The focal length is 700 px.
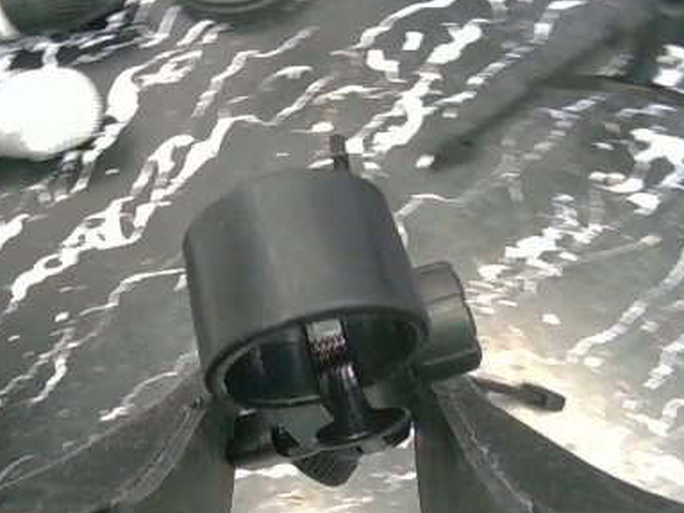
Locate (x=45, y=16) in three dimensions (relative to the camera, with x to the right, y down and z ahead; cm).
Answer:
(-17.0, -13.7, 40.0)

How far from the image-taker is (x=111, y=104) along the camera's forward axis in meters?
0.41

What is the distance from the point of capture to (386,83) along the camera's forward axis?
38.1 centimetres

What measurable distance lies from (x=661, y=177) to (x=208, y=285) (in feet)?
0.99

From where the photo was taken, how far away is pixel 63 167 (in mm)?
404

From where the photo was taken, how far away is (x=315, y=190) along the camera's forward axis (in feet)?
0.32

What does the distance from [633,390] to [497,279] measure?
0.263 ft

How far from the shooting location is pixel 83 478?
79 mm

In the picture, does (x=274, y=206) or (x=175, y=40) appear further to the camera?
(x=175, y=40)

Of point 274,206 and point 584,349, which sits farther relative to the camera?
point 584,349

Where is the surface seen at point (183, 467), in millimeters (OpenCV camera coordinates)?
(-19, 25, 84)

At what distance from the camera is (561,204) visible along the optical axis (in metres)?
0.35

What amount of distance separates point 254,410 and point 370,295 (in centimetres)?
4.5

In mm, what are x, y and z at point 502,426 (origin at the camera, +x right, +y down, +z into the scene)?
(23, 24, 99)

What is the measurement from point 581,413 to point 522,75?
0.570 feet

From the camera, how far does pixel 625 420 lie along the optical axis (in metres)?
0.32

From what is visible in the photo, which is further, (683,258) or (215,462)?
(683,258)

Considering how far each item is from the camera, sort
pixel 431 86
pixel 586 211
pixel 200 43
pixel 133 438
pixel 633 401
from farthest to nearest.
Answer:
pixel 200 43 > pixel 431 86 > pixel 586 211 > pixel 633 401 > pixel 133 438

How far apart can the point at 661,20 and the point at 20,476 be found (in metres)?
0.37

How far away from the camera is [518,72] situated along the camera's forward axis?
369 millimetres

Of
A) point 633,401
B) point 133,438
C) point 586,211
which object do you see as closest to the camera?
point 133,438

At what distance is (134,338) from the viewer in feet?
1.22

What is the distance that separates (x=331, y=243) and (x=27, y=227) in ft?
1.16
